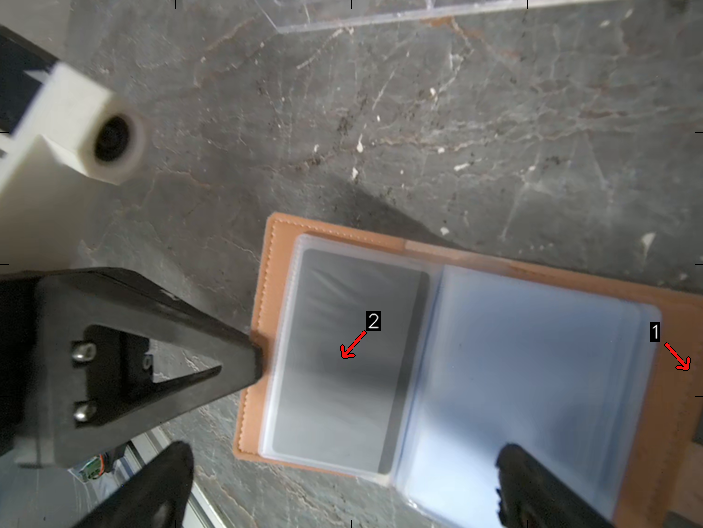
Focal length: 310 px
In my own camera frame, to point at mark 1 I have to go up.
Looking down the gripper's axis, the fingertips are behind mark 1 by 1 cm.
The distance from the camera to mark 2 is 13 cm.
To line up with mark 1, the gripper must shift right.
